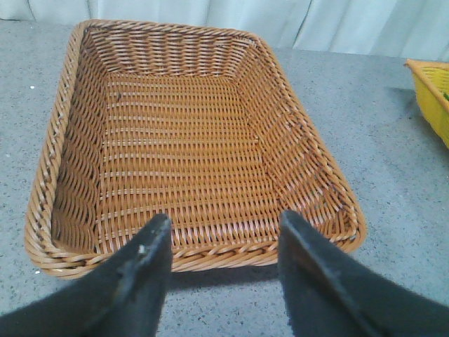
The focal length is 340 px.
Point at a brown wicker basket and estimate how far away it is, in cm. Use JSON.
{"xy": [64, 232], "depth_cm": 23.4}
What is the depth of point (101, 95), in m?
0.391
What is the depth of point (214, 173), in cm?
34.8
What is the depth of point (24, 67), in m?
0.433
